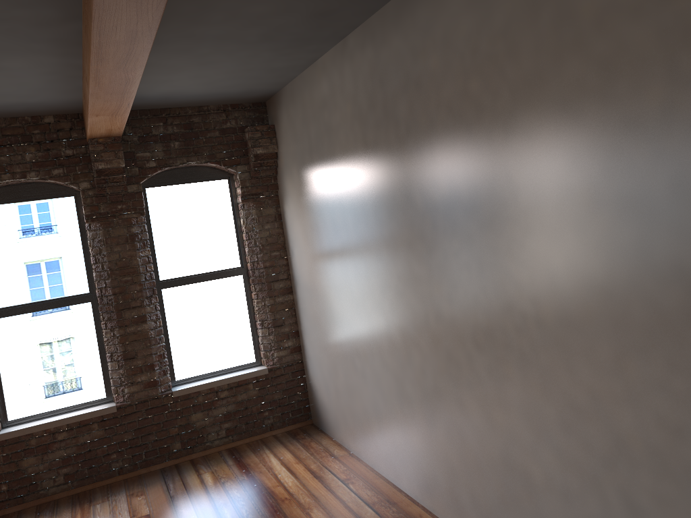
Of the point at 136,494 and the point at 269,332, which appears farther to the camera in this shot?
the point at 269,332

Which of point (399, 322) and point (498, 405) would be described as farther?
point (399, 322)

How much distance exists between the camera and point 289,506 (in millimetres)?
4537

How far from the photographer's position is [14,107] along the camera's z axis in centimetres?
490

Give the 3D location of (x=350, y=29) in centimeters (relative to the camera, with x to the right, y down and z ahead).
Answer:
(3, -139, 412)

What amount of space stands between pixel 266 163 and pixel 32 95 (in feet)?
7.19

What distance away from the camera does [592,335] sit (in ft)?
8.42

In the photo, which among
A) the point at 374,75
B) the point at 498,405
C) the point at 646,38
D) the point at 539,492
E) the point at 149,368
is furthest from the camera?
the point at 149,368

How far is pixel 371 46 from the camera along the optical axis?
3.96 meters

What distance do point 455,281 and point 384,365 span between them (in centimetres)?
129

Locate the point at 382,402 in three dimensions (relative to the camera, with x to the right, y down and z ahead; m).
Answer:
(0.28, 1.32, 4.63)

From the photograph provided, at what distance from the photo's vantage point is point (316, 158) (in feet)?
16.8

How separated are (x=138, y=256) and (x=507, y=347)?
150 inches

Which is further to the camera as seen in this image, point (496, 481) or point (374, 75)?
point (374, 75)

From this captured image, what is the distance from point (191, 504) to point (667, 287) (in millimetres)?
4071

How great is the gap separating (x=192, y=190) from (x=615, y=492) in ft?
15.4

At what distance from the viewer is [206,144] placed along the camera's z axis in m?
5.89

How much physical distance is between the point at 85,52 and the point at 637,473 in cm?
353

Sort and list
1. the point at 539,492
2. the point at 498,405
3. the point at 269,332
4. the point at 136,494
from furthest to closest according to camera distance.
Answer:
the point at 269,332
the point at 136,494
the point at 498,405
the point at 539,492

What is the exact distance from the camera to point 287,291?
6229mm

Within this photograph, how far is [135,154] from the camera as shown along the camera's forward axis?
18.5 feet

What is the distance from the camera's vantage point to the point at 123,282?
5.59 m

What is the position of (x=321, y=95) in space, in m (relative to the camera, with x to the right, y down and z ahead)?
(-0.19, -1.10, 4.83)
